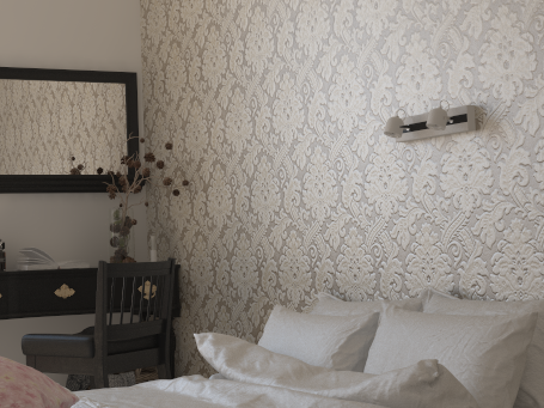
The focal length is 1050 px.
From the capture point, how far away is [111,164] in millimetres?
4893

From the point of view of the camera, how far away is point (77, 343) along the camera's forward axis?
379 centimetres

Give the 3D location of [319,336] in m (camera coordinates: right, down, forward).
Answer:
(0.13, 0.38, 3.13)

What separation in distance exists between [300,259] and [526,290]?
3.59ft

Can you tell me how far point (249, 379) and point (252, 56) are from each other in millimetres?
1536

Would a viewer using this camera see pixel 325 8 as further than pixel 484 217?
Yes

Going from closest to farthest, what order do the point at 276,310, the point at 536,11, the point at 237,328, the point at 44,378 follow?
the point at 44,378, the point at 536,11, the point at 276,310, the point at 237,328

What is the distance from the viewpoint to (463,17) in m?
3.06

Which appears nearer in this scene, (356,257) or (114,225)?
(356,257)

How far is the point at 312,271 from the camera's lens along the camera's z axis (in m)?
3.75

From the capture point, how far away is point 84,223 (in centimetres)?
482

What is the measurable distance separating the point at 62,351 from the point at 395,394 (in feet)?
5.69

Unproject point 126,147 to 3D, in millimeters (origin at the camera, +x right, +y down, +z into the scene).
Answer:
(-687, -265, 4933)

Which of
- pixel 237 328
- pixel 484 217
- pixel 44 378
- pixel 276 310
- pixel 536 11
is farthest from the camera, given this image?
pixel 237 328

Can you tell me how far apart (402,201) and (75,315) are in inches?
79.3

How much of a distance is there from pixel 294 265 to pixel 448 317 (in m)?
1.18

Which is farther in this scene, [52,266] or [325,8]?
[52,266]

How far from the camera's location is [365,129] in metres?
3.47

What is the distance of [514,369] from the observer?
252 cm

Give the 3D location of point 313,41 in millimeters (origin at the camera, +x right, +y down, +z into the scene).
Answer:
(144, -570, 3718)

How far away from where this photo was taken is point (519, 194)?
289cm

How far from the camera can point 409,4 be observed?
3262 millimetres

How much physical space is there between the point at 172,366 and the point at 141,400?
1738 mm
